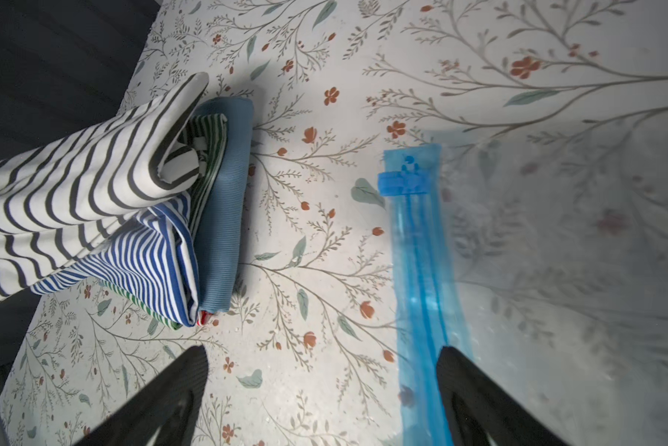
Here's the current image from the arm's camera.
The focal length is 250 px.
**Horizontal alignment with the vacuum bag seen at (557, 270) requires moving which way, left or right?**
right

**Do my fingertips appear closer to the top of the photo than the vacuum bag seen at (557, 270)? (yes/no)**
no

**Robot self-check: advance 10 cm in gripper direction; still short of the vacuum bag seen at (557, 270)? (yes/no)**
no

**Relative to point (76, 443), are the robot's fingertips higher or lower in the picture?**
higher

